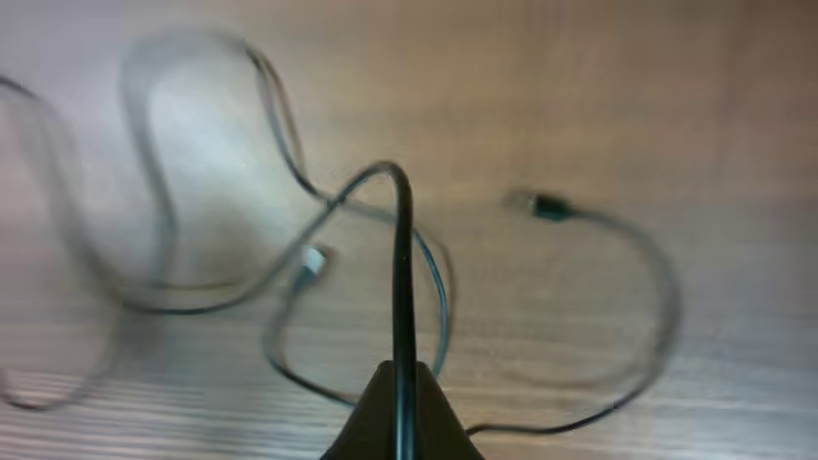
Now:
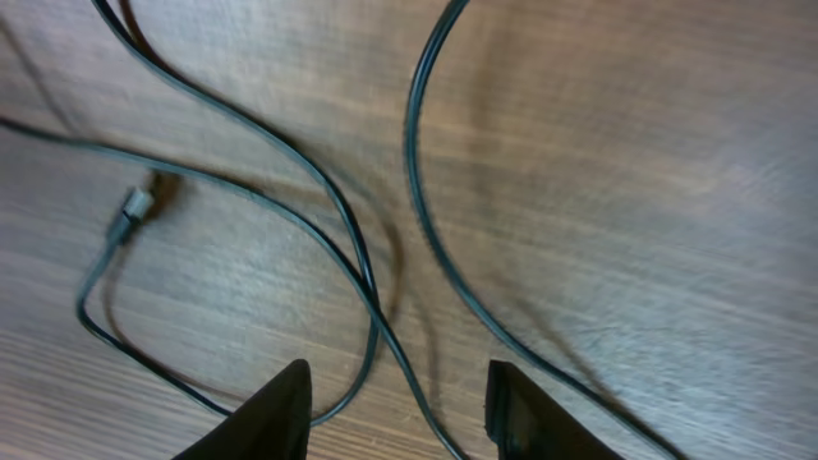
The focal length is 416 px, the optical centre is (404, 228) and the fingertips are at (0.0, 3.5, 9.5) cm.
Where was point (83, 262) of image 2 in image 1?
[268, 319]
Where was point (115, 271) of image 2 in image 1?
[288, 320]
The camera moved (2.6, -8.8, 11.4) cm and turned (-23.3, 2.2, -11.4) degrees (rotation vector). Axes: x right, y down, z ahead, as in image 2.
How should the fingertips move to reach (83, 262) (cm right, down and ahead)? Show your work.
Same point in image 1: (268, 319)
Lens distortion: small
With the camera's turn undone = (268, 319) rotated by (23.3, -2.2, 11.4) degrees = (250, 117)
Shift in x = 250 − 83 = 167 px
Pixels from centre = 250 − 404 = -154 px
Depth = (focal length × move right − pixels from centre × move ahead) ÷ shift = (416 × 2.6 − (-154) × 11.4) ÷ 167 = (1081.6 − (-1755.6)) ÷ 167 = 2837.2 ÷ 167 = 17.0 cm
Right of the camera ≈ -13.3 cm
Down from the camera ≈ 1.4 cm
Offset = (right, down, depth) − fingertips = (-13.3, 1.4, 17.0) − (0.0, 3.5, 9.5) = (-13.3, -2.1, 7.5) cm
Between the fingers? no
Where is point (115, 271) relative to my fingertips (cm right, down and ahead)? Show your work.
Same point in image 1: (288, 320)
Lens distortion: small
With the camera's turn undone = (288, 320) rotated by (23.3, -2.2, 11.4) degrees = (271, 123)
Shift in x = 271 − 115 = 156 px
Pixels from centre = 271 − 404 = -133 px
Depth = (focal length × move right − pixels from centre × move ahead) ÷ shift = (416 × 2.6 − (-133) × 11.4) ÷ 156 = (1081.6 − (-1516.2)) ÷ 156 = 2597.8 ÷ 156 = 16.7 cm
Right of the camera ≈ -11.8 cm
Down from the camera ≈ 1.7 cm
Offset = (right, down, depth) − fingertips = (-11.8, 1.7, 16.7) − (0.0, 3.5, 9.5) = (-11.8, -1.8, 7.2) cm
Between the fingers? no
